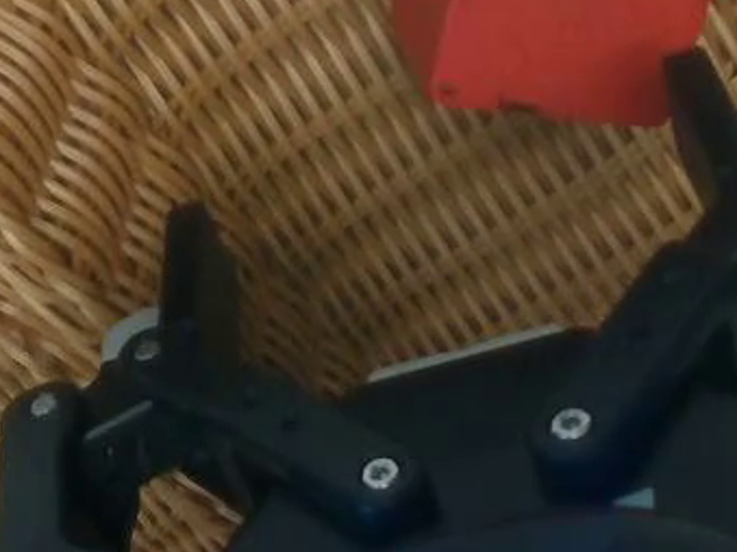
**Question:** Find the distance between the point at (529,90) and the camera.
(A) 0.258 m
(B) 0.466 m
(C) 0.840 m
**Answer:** A

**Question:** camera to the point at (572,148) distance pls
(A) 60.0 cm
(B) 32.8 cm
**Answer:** B

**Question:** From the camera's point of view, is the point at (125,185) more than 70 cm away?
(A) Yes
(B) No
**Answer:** B

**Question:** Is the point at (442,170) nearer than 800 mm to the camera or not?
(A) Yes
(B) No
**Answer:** A

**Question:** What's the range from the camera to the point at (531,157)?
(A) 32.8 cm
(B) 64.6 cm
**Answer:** A

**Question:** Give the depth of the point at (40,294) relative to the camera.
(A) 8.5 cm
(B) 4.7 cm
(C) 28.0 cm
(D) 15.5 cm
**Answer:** C

